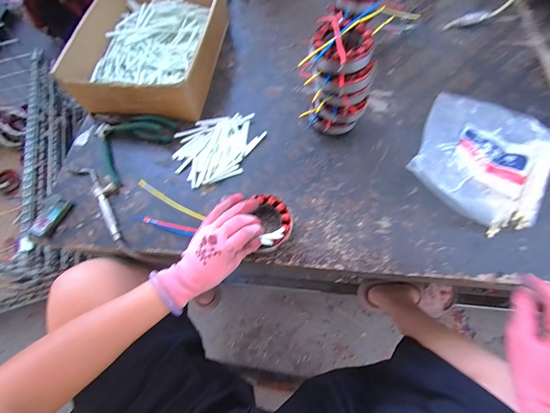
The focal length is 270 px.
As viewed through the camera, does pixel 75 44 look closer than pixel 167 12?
Yes

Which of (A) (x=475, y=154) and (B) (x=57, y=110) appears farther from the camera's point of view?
(B) (x=57, y=110)

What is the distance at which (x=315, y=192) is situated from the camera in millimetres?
451

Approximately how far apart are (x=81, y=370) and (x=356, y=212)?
40.9 cm

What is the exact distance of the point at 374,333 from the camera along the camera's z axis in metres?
0.845

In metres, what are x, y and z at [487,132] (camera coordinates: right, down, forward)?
(0.366, -0.127, 0.460)

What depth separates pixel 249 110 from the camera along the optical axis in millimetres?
525

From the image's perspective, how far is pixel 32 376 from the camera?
0.265m

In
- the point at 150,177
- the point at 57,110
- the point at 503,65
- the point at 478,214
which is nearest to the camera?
the point at 478,214

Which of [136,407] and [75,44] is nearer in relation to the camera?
[136,407]

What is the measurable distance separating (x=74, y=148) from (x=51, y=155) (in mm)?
484

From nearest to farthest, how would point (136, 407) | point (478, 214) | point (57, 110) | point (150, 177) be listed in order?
1. point (136, 407)
2. point (478, 214)
3. point (150, 177)
4. point (57, 110)

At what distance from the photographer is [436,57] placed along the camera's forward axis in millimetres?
563

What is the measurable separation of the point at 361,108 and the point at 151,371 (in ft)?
1.659

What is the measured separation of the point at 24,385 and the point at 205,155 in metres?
0.362

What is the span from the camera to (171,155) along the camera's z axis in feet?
1.598

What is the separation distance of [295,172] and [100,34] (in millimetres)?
495

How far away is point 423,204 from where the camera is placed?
0.434 meters

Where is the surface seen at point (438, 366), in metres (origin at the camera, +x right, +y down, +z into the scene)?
(0.264, 0.259, 0.432)

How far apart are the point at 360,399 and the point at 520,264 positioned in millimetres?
321

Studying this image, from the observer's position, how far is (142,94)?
17.97 inches

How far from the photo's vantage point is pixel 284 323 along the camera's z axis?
2.894 ft

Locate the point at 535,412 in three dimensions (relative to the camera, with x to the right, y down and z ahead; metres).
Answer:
(0.259, 0.205, 0.266)
